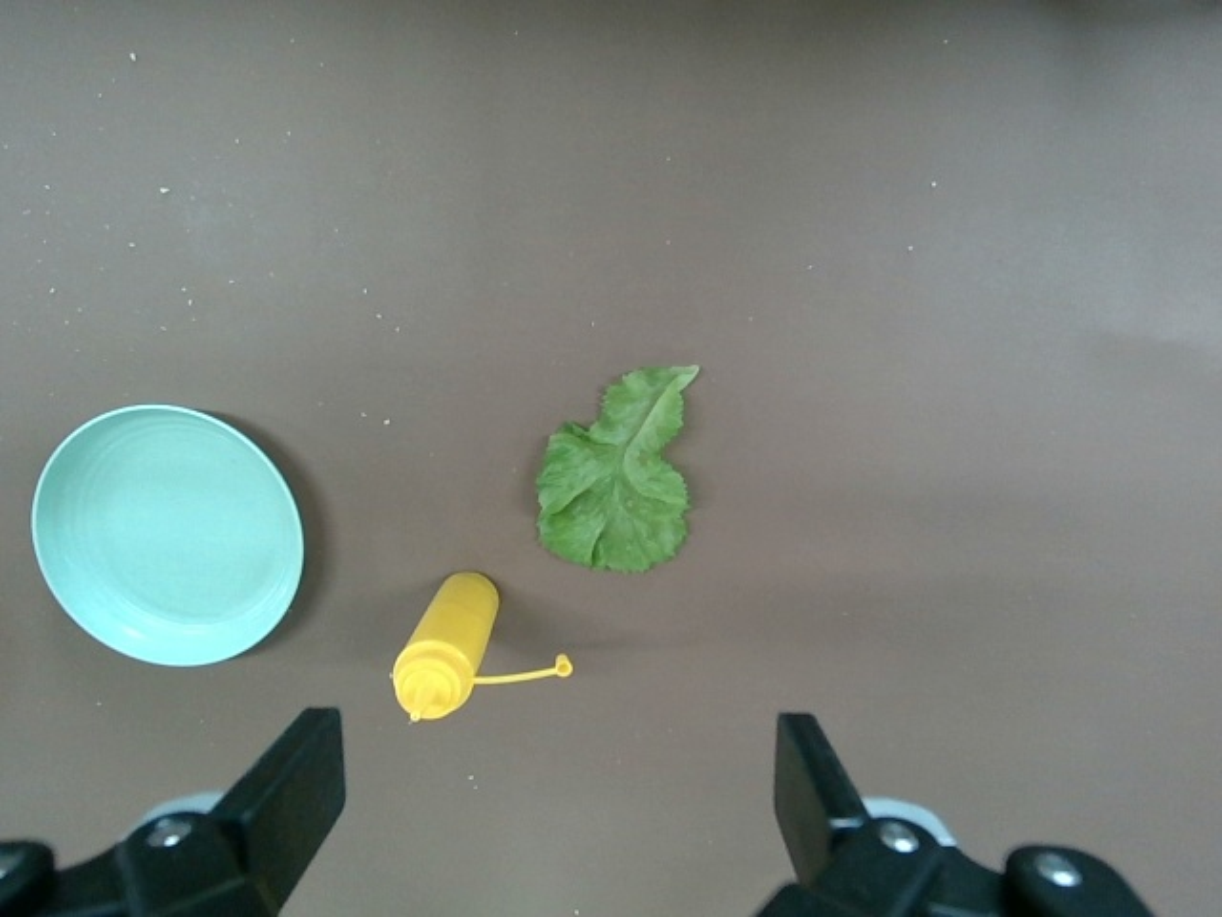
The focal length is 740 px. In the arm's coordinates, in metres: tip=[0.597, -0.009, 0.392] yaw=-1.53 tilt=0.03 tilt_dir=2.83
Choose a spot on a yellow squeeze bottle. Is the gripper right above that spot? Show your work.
Yellow squeeze bottle: at (434, 677)
Where the gripper would land: (601, 468)
Error right in the image ≈ -0.094 m
Error up in the image ≈ -0.099 m
Image right, in the arm's axes = (cos(yaw), sin(yaw)) = (cos(-1.53), sin(-1.53)) = (0.041, -0.999)
Image up, in the arm's axes = (-sin(yaw), cos(yaw)) = (0.999, 0.041)
Move = error right × image right + error up × image up = -0.094 × (0.041, -0.999) + (-0.099) × (0.999, 0.041) = (-0.103, 0.090) m
Target = tip + move = (0.597, -0.009) + (-0.103, 0.090) = (0.494, 0.081) m
Distance to move = √((-0.103)² + 0.090²) = 0.137 m
Lined up (within 0.02 m)? 0.137 ≥ 0.02, so no
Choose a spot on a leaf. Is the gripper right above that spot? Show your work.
Leaf: at (613, 497)
Where the gripper would land: (601, 468)
Error right in the image ≈ 0.009 m
Error up in the image ≈ -0.022 m
Image right, in the arm's axes = (cos(yaw), sin(yaw)) = (cos(-1.53), sin(-1.53)) = (0.041, -0.999)
Image up, in the arm's axes = (-sin(yaw), cos(yaw)) = (0.999, 0.041)
Move = error right × image right + error up × image up = 0.009 × (0.041, -0.999) + (-0.022) × (0.999, 0.041) = (-0.022, -0.010) m
Target = tip + move = (0.597, -0.009) + (-0.022, -0.010) = (0.575, -0.019) m
Distance to move = √((-0.022)² + (-0.010)²) = 0.024 m
Lined up (within 0.02 m)? 0.024 ≥ 0.02, so no
